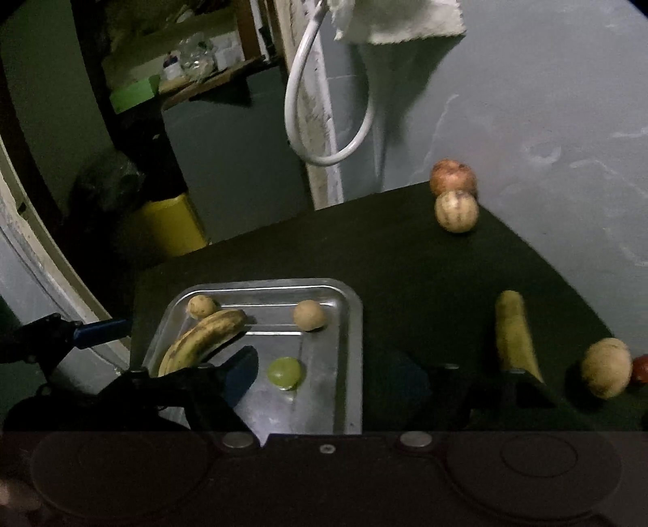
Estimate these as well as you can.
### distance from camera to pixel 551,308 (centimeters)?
Approximately 25.4 cm.

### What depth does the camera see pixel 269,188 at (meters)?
That's 1.077 m.

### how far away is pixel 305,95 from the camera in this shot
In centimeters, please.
Estimated at 54.5 cm.

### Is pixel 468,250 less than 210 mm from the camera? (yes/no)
No

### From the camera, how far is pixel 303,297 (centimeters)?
Estimated at 30.2 cm.

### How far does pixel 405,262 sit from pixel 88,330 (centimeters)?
Just about 31.7 cm.

